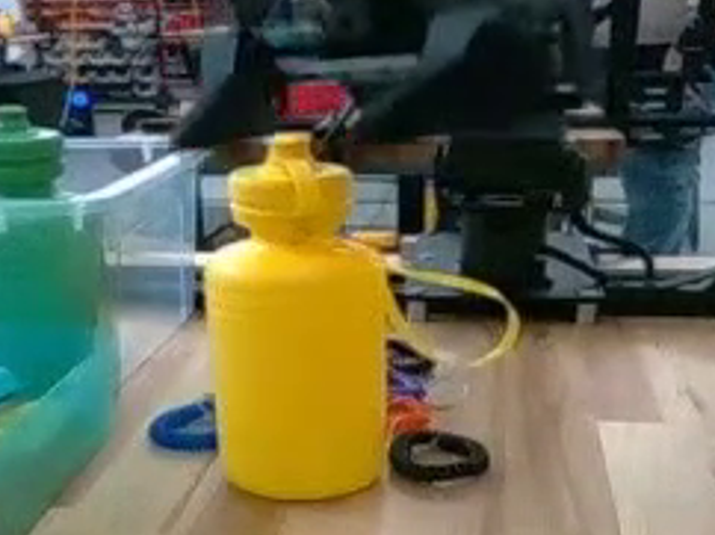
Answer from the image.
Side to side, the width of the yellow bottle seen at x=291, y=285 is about 8.8 centimeters.
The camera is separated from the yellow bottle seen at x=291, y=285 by 44.6 centimeters.
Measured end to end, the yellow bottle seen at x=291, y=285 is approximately 18.1 centimeters.
